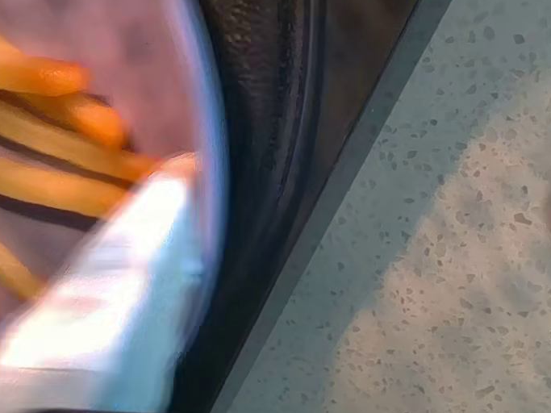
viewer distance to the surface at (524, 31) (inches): 5.8
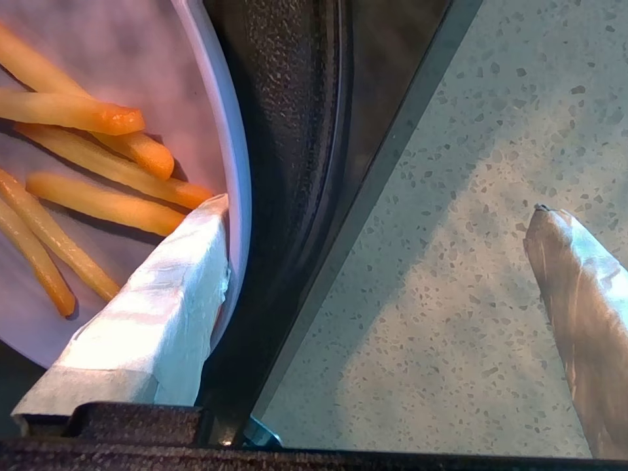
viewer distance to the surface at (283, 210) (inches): 5.4
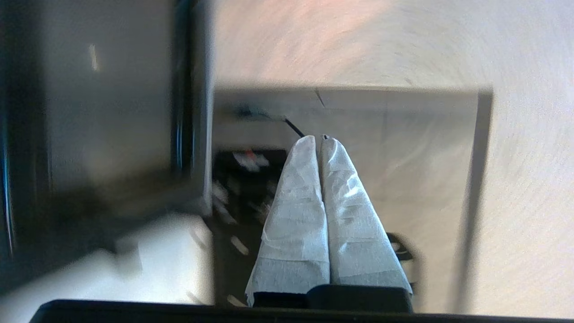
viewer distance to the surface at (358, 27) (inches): 14.0
